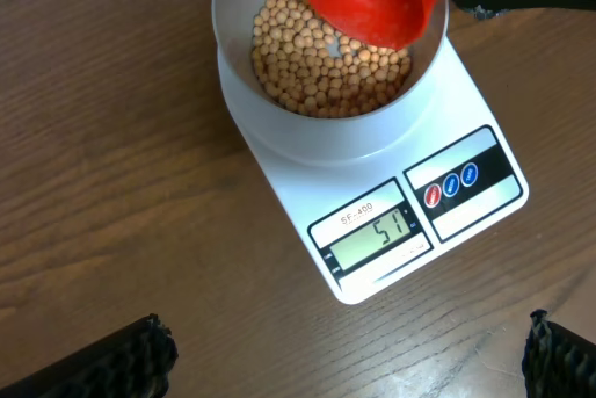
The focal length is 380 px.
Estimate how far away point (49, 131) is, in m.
0.26
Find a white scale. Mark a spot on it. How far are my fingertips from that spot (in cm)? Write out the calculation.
Where the fingertips would meet: pixel (346, 343), depth ~ 9.5 cm
White scale: pixel (385, 209), depth ~ 24.9 cm
Ahead = object depth - fingertip depth = 24.9 - 9.5 = 15.4 cm
Right of the fingertips ~ 2.4 cm
Down from the fingertips ~ -3.4 cm
Total distance = sqrt(ahead**2 + right**2 + down**2) = sqrt(15.4**2 + 2.4**2 + (-3.4)**2) = 16.0 cm
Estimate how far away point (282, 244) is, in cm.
26.5
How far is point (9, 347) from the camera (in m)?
0.26
